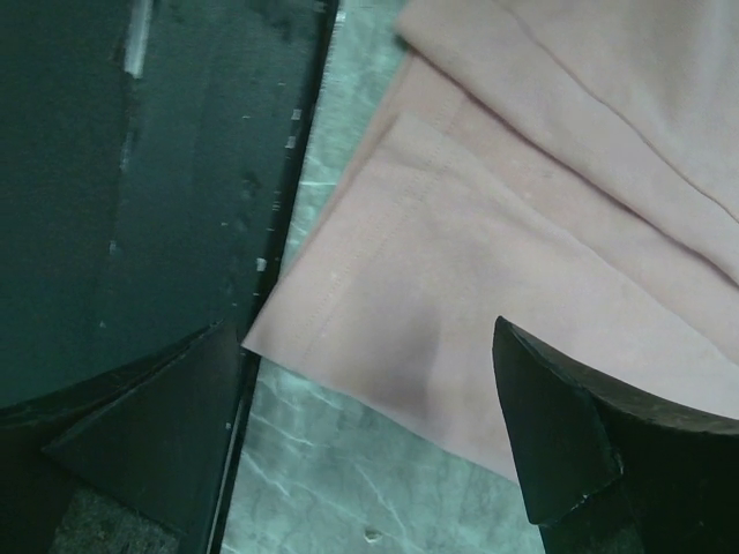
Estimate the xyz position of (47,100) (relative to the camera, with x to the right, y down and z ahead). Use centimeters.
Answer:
(-12.7, -6.7, 17.3)

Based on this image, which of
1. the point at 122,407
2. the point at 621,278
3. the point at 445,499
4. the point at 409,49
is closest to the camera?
the point at 122,407

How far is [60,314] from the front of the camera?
0.625 feet

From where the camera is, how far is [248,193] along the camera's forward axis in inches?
7.38

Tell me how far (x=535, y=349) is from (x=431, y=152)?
0.334 ft

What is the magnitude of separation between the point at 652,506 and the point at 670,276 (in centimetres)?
17.5

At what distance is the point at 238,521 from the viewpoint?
22.3 centimetres

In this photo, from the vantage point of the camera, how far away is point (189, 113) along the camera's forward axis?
17.8 centimetres

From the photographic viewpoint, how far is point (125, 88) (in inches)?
6.82

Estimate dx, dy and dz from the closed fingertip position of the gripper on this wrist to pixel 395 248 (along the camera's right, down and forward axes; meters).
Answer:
(0.013, -0.030, 0.046)

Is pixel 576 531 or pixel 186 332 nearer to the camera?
pixel 576 531

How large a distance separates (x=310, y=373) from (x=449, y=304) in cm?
6.8

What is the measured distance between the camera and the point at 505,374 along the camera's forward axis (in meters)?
0.13

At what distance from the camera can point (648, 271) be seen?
0.20m

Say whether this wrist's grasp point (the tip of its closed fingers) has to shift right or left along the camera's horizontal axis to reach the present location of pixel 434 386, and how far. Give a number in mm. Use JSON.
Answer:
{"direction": "right", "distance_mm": 32}

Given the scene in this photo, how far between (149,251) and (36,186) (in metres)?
0.05

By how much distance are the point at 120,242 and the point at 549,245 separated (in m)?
0.18

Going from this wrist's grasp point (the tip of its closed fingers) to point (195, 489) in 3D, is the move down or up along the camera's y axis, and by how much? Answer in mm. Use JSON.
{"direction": "down", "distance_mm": 38}

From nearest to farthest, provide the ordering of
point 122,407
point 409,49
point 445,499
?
point 122,407
point 409,49
point 445,499

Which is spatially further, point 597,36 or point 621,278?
point 621,278

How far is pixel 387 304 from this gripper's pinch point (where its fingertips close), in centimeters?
5.3

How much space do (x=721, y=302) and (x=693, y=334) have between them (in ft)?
0.06

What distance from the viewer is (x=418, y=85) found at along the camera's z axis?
18.3 centimetres

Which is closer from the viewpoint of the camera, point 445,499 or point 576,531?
point 576,531

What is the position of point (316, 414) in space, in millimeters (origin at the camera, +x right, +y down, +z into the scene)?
(-29, 66, 212)

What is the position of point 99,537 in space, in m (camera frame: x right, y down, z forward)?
(-0.049, 0.046, 0.079)

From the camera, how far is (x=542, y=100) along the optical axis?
18.6cm
